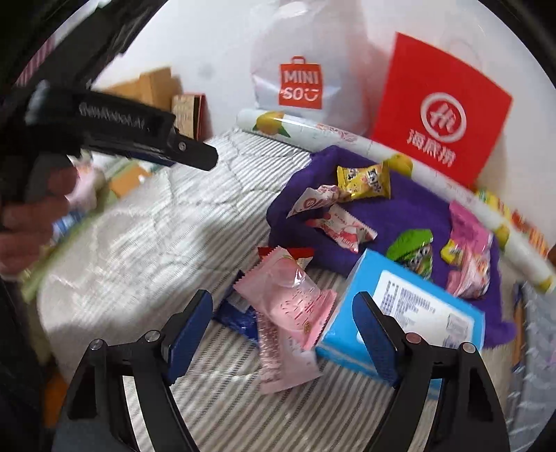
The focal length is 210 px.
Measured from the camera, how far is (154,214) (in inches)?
10.13

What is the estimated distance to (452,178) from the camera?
0.952ft

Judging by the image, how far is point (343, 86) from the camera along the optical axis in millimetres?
282

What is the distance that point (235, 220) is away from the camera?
0.856 ft

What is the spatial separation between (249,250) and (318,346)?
0.129 metres

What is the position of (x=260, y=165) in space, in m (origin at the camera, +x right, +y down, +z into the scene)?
(-0.037, -0.118, 0.341)

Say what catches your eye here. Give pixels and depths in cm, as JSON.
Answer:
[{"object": "striped bed", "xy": [146, 222], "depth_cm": 24.6}, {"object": "blue tissue box", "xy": [403, 313], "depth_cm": 13.5}, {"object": "pink snack packet", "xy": [289, 299], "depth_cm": 15.1}]

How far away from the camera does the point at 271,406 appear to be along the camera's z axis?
13.5cm

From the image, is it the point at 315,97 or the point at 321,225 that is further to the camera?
the point at 315,97

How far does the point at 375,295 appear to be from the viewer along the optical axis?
14.5 cm

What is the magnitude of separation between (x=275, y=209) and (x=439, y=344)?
200 millimetres

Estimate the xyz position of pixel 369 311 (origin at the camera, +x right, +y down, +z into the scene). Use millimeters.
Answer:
(41, 35, 90)

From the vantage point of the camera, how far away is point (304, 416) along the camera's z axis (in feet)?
0.429

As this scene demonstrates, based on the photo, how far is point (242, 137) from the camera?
404 mm

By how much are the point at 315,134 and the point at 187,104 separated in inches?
21.41

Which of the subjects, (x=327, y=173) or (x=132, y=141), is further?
(x=327, y=173)

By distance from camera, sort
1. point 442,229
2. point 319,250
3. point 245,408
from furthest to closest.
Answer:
point 442,229 > point 319,250 > point 245,408

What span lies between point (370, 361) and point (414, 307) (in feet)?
0.178
